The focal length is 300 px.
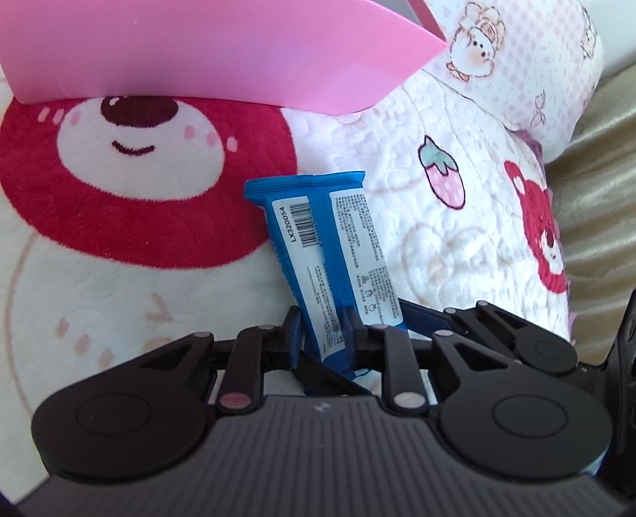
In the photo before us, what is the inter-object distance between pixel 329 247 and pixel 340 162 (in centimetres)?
8.3

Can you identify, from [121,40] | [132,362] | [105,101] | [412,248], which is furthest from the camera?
[412,248]

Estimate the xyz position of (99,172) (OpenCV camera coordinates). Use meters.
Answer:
(-0.123, -0.040, 0.128)

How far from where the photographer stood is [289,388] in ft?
0.491

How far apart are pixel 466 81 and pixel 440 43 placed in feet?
0.874

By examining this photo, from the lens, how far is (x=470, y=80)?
0.346m

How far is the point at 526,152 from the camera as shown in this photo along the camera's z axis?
1.454ft

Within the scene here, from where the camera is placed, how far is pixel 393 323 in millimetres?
177

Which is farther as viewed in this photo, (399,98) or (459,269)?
(399,98)

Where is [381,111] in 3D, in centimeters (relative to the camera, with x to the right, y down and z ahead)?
(5.8, -12.7, 25.8)

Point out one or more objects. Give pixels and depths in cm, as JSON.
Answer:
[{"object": "pink box", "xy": [198, 52], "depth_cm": 13.1}, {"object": "packet", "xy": [334, 247], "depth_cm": 16.8}]

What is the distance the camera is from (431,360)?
8.9 cm

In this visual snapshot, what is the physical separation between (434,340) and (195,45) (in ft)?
0.593

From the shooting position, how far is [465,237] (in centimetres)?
26.7

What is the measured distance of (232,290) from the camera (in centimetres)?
15.3

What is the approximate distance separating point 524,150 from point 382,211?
1.414 ft

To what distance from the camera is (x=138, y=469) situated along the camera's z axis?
3.4 cm

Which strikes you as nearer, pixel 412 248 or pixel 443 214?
pixel 412 248
